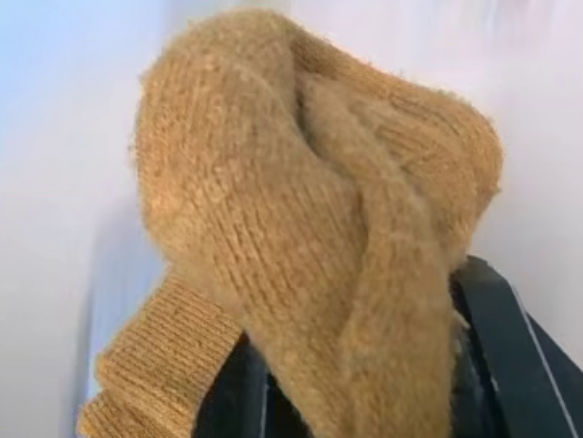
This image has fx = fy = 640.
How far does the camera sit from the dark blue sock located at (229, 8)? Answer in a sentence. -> I can't answer that: there isn't a dark blue sock in the photo.
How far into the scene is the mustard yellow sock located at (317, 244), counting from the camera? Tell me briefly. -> Around 2.5 inches.
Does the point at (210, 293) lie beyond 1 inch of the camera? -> Yes
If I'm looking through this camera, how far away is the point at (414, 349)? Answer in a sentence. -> The point at (414, 349) sits about 2.4 inches away.
